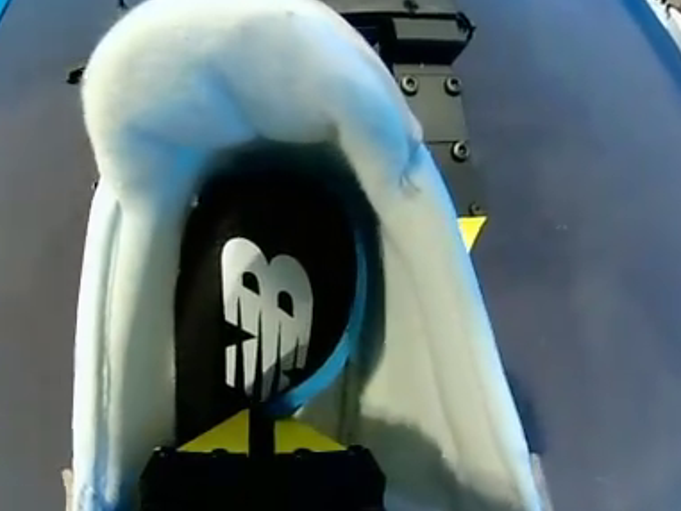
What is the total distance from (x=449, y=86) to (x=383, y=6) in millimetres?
29

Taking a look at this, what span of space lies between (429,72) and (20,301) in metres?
0.209

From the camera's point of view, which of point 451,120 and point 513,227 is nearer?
point 451,120

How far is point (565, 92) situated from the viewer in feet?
0.585

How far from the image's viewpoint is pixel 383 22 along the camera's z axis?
88mm

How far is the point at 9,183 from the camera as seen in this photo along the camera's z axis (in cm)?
15.6

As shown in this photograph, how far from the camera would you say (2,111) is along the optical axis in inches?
6.60

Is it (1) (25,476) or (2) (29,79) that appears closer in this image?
(1) (25,476)

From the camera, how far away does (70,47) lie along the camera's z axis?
0.179 meters

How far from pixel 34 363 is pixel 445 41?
216 mm

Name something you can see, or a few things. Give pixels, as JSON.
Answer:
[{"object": "insole", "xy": [267, 320]}]

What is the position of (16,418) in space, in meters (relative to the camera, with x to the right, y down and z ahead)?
(-0.162, 0.087, 0.128)

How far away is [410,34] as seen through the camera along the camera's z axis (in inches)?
3.45

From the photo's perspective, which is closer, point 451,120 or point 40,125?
point 451,120

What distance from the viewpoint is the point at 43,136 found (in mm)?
163

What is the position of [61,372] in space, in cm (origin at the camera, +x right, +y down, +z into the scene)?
(-12.9, 5.6, 13.6)

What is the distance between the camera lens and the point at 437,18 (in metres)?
0.088

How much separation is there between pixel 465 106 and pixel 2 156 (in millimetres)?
272
